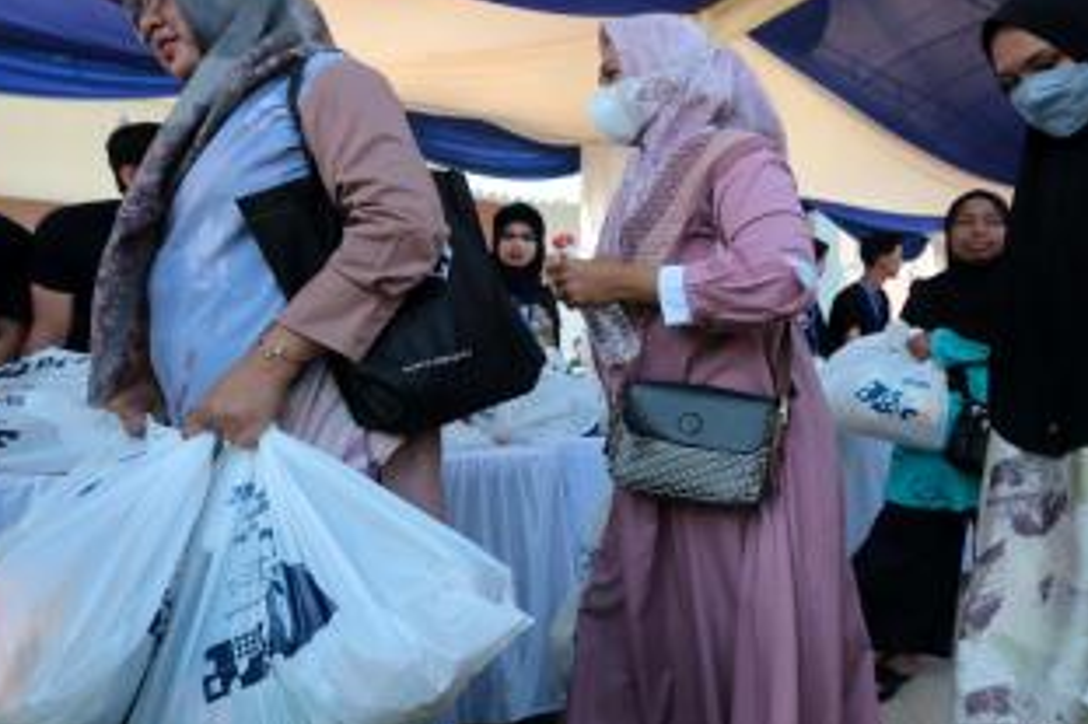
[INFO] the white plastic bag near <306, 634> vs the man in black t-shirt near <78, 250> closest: the white plastic bag
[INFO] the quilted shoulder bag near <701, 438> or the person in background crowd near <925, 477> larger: the person in background crowd
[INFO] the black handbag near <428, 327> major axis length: 0.46 m
